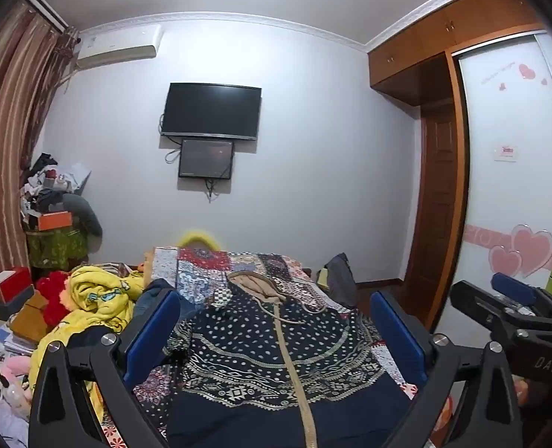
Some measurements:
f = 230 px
Tell me the distance between the camera and pixel (365, 177). Use meters.
~1.96 m
Estimate how far from the lens pixel (238, 244) is. Use meters.
~1.79 m
How much distance separates the camera from pixel (374, 227), in meters?
~2.08 m
Compute the norm of the vector from pixel (365, 177) to pixel (203, 206). Use meters.
~1.44 m
How much farther off is pixel (338, 220) than pixel (203, 206), in meters?
~0.30 m
